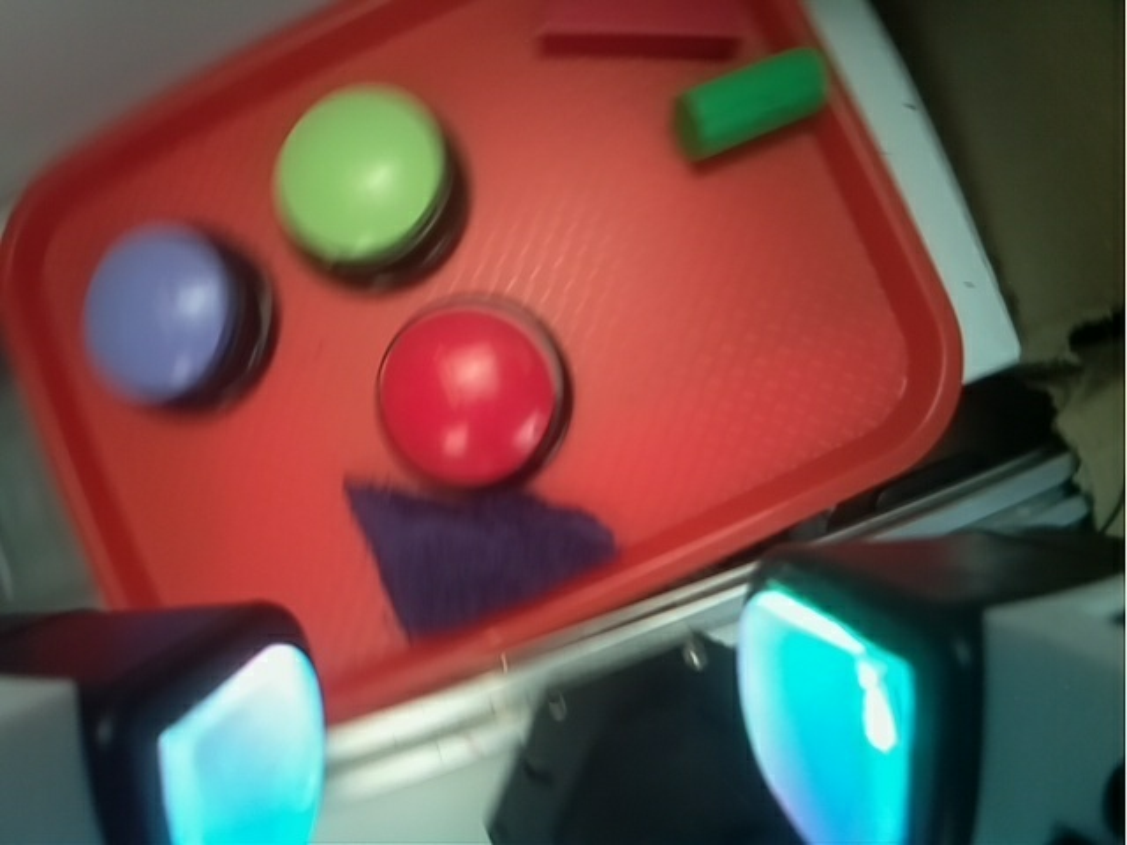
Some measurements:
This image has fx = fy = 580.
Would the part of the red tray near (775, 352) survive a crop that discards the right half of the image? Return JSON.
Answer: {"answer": "no"}
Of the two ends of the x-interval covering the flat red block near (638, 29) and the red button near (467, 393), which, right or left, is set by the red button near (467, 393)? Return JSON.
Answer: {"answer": "left"}
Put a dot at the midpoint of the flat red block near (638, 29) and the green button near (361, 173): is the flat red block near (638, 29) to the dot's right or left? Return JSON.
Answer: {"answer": "right"}
